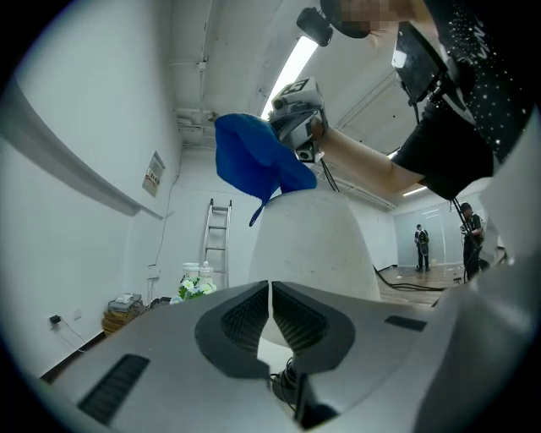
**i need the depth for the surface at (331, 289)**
The camera is 10.3 centimetres from the surface at (331, 289).

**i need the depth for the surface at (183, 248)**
The camera is 195.1 centimetres from the surface at (183, 248).

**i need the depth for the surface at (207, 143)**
The camera is 237.6 centimetres from the surface at (207, 143).

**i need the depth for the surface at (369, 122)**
The camera is 200.0 centimetres from the surface at (369, 122).

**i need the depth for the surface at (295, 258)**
The camera is 12.6 centimetres from the surface at (295, 258).

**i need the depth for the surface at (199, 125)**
The camera is 181.8 centimetres from the surface at (199, 125).

